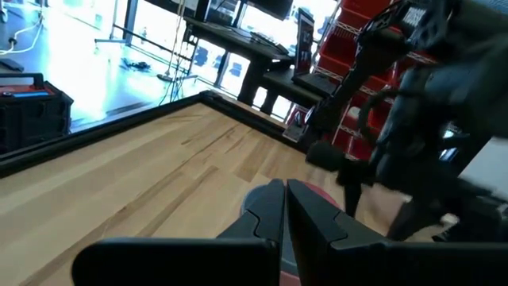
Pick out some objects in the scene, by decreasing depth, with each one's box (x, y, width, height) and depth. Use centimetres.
1. black keyboard: [250, 32, 26, 14]; 122.5 cm
2. black tool box: [0, 73, 73, 81]; 122.2 cm
3. black computer monitor: [294, 8, 20, 67]; 116.8 cm
4. black laptop: [292, 9, 45, 88]; 114.7 cm
5. black desk: [184, 17, 108, 89]; 107.6 cm
6. black desk: [260, 69, 63, 45]; 106.1 cm

